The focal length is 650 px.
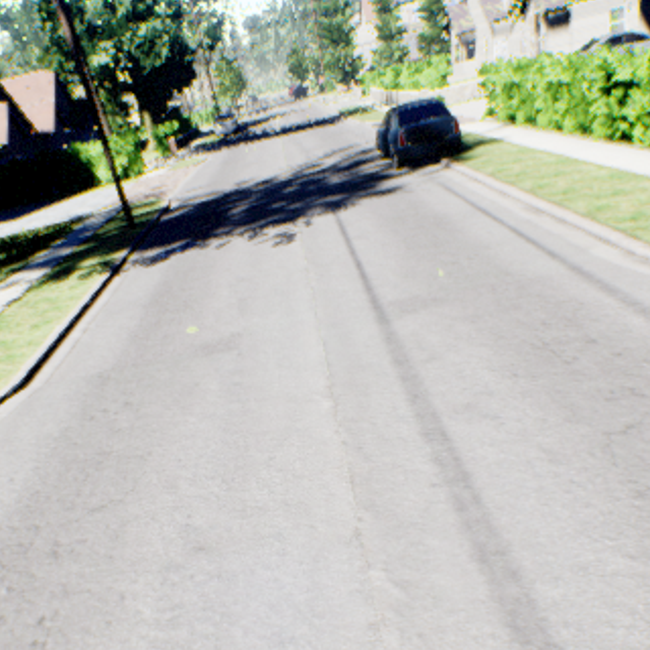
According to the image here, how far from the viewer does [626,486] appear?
4.63 m

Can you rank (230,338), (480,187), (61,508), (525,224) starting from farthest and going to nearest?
(480,187), (525,224), (230,338), (61,508)

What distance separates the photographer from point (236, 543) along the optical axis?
15.8ft

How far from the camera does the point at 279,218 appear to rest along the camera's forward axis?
17.6 m

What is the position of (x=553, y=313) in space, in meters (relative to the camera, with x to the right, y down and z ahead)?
(2.67, -0.06, 7.95)

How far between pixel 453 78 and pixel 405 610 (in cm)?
6507

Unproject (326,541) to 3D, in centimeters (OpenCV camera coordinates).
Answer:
(0, 162, 464)

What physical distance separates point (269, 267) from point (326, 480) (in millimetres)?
7972

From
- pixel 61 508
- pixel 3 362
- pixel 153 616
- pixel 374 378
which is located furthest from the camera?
pixel 3 362

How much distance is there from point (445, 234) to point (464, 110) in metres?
22.9

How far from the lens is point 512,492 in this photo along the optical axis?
480cm

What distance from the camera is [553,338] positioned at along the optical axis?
728 centimetres

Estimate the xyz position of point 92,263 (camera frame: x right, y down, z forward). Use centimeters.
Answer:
(-590, -144, 1672)

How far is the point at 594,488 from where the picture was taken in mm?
4672

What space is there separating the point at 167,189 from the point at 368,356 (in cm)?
2355

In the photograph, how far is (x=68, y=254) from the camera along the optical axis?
18.7 meters

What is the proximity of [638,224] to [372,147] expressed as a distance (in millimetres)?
18402

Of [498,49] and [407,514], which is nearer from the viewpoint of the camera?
[407,514]

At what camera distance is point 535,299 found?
8547 mm

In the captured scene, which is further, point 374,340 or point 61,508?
point 374,340

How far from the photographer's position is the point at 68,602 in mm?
4466

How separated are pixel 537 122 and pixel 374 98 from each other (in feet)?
119
